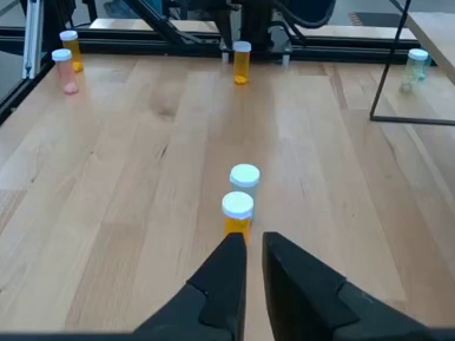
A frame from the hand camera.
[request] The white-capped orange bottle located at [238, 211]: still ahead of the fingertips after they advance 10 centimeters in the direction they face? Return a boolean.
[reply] true
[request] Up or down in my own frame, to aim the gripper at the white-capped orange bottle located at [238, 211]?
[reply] down
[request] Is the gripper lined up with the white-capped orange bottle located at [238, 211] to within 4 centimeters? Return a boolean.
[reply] false
